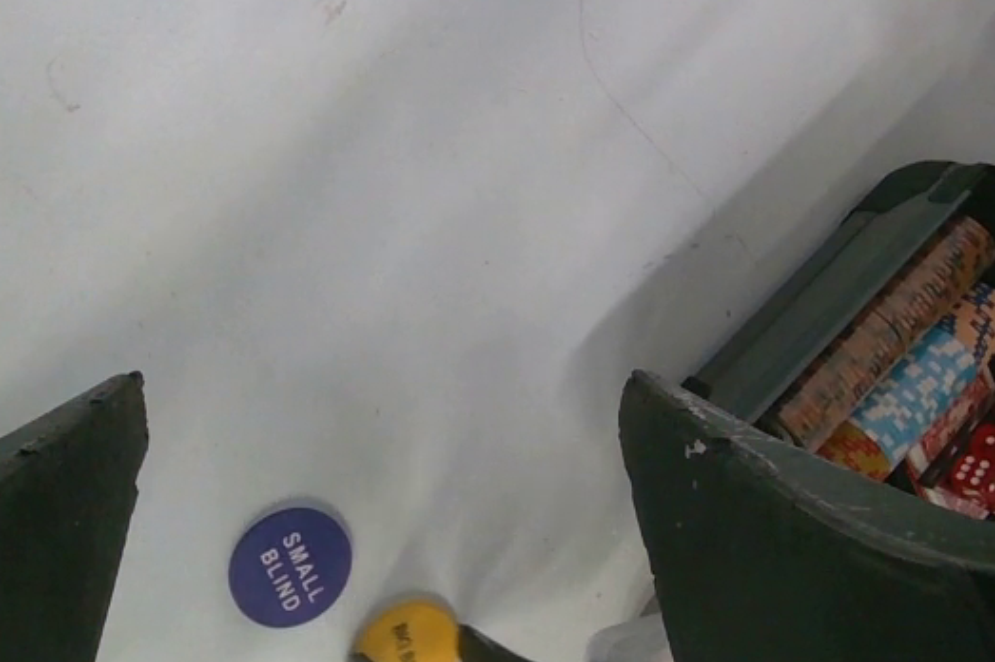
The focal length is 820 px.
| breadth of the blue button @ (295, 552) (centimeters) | 4.7 |
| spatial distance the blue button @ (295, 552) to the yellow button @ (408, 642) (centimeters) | 6.8 |
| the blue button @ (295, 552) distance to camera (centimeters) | 30.9 |
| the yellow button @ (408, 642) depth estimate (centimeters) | 33.5 |
